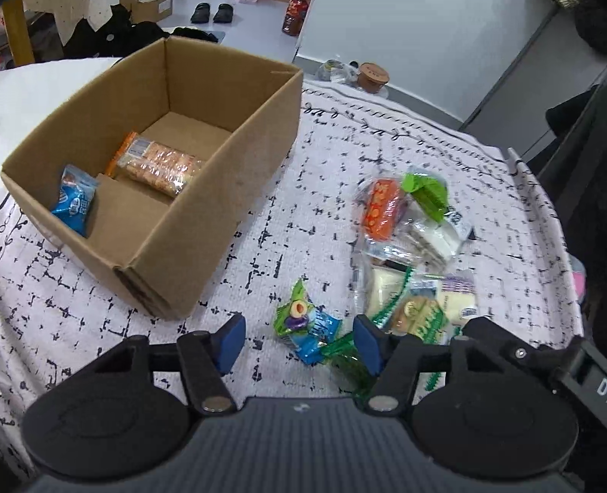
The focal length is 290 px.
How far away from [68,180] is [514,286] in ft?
1.499

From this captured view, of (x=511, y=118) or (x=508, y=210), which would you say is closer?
(x=508, y=210)

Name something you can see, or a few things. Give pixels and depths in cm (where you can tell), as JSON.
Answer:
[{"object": "tabletop", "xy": [311, 189], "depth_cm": 26.4}, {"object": "box", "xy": [234, 124]}]

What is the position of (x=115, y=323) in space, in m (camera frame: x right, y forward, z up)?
(-0.134, 0.165, -0.054)

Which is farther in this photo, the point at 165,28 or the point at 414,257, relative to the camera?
the point at 165,28

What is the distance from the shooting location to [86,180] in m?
0.179

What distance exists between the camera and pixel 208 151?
0.828ft

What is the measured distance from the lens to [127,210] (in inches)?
8.01

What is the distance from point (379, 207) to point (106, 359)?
0.219 metres

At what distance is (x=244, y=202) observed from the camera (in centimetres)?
19.5

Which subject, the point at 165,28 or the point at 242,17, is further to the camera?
the point at 242,17

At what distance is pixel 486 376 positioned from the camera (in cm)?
6.1

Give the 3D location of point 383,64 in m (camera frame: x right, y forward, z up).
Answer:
(0.369, 1.073, 0.837)

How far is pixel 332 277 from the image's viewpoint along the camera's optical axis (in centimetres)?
22.9

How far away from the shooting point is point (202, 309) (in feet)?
0.628

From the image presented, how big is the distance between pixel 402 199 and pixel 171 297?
0.198 m

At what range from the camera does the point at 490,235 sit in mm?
288

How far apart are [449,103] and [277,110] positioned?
4.530 feet
